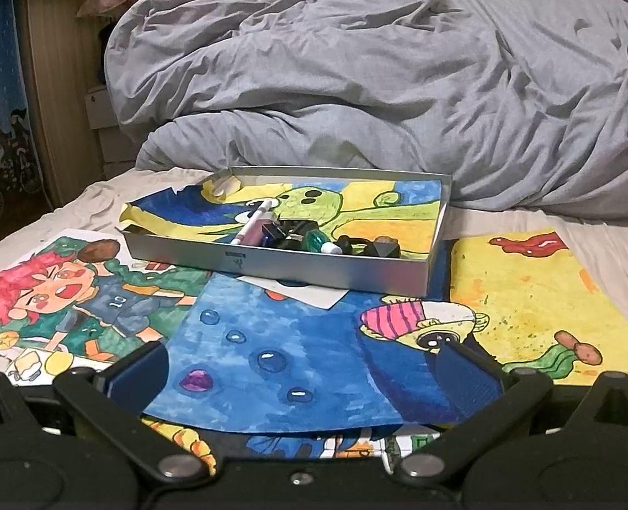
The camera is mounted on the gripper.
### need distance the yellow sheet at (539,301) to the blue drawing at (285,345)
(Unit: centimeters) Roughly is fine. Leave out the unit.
20

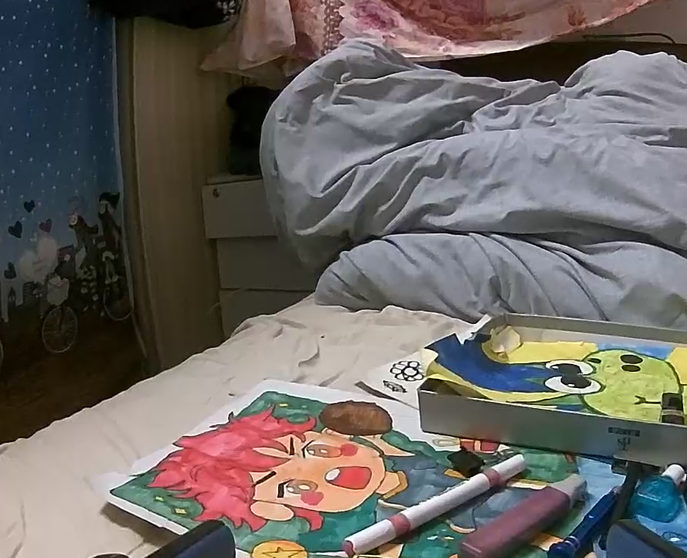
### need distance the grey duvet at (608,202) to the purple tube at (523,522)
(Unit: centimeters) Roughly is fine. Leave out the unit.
48

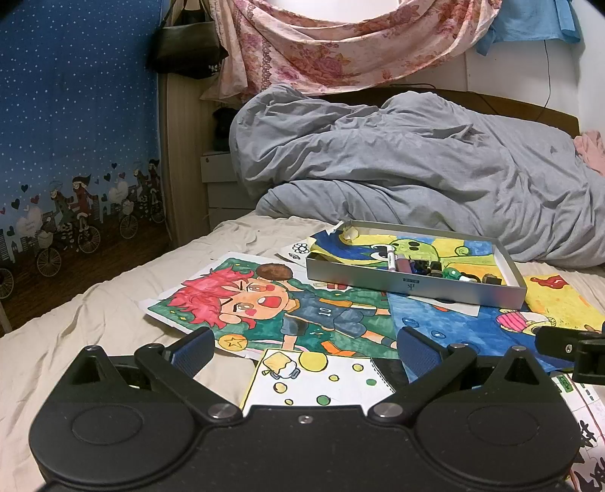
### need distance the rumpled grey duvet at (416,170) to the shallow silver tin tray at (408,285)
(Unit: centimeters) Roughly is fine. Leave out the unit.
36

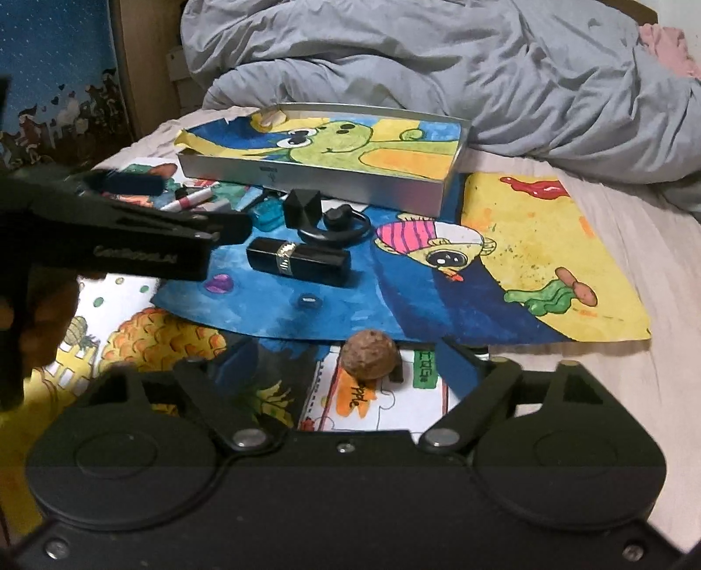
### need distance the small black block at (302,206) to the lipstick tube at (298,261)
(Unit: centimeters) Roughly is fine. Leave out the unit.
7

